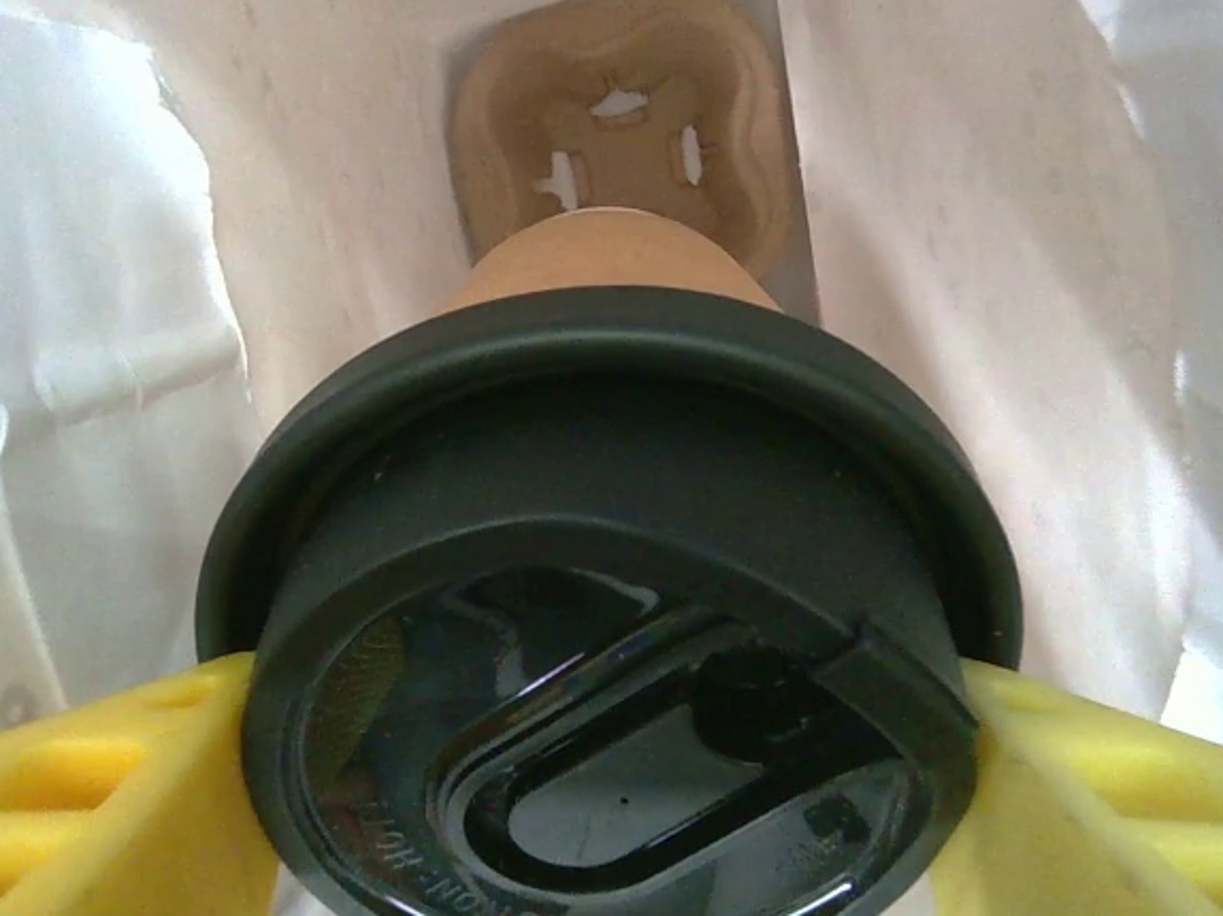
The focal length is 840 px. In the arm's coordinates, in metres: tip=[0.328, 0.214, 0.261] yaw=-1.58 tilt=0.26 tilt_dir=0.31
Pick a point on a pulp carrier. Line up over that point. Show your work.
Pulp carrier: pixel (621, 99)
Going straight down, the gripper lands at: (606, 704)
Offset right in the image: about -0.014 m
Offset up in the image: about 0.096 m
Image right, in the arm's axes = (cos(yaw), sin(yaw)) = (cos(-1.58), sin(-1.58)) = (-0.009, -1.000)
Image up, in the arm's axes = (-sin(yaw), cos(yaw)) = (1.000, -0.009)
Move = offset right * image right + offset up * image up = -0.014 * (-0.009, -1.000) + 0.096 * (1.000, -0.009) = (0.096, 0.013) m
Goal = tip + move = (0.328, 0.214) + (0.096, 0.013) = (0.424, 0.227) m
Length of the move = sqrt(0.096^2 + 0.013^2) = 0.097 m
Already lined up (within 0.02 m)? 0.097 >= 0.02, so no
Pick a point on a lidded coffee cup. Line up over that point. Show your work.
Lidded coffee cup: pixel (621, 597)
Going straight down, the gripper lands at: (606, 704)
Offset right in the image: about 0.003 m
Offset up in the image: about 0.023 m
Image right, in the arm's axes = (cos(yaw), sin(yaw)) = (cos(-1.58), sin(-1.58)) = (-0.009, -1.000)
Image up, in the arm's axes = (-sin(yaw), cos(yaw)) = (1.000, -0.009)
Move = offset right * image right + offset up * image up = 0.003 * (-0.009, -1.000) + 0.023 * (1.000, -0.009) = (0.023, -0.003) m
Goal = tip + move = (0.328, 0.214) + (0.023, -0.003) = (0.351, 0.211) m
Length of the move = sqrt(0.023^2 + (-0.003)^2) = 0.023 m
Already lined up (within 0.02 m)? 0.023 >= 0.02, so no
